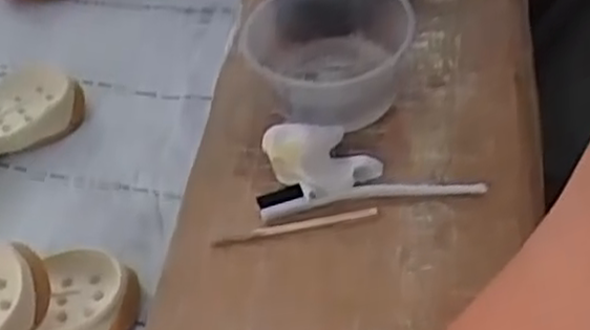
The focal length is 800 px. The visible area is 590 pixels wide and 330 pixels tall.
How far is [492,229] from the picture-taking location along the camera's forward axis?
0.587 metres

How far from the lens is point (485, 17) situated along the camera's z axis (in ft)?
2.435

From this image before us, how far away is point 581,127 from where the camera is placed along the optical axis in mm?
1145

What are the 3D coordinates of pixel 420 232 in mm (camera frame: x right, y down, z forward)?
(92, 49, 587)

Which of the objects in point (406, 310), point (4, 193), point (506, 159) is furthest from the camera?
point (4, 193)

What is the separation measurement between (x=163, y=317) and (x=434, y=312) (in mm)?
187

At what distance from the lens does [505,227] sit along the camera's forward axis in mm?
590

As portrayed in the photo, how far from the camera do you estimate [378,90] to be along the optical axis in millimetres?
636

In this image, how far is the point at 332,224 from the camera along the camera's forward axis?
599 mm

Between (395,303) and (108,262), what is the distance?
216mm

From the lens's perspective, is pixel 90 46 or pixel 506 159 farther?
pixel 90 46

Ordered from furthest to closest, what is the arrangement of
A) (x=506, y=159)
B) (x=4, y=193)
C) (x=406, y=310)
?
(x=4, y=193), (x=506, y=159), (x=406, y=310)

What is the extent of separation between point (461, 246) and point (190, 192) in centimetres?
20.7

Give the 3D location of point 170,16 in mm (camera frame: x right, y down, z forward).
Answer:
(-136, -163, 877)

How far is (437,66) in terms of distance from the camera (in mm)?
705

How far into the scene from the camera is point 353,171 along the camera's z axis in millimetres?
617

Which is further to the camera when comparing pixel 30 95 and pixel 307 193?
pixel 30 95

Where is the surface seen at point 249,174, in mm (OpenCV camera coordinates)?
(-36, 7, 632)

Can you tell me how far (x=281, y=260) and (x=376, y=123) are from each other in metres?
0.151

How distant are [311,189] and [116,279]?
0.529ft

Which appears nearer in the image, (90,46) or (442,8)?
(442,8)

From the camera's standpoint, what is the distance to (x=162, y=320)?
0.558 meters

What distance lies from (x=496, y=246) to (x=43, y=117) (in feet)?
1.362
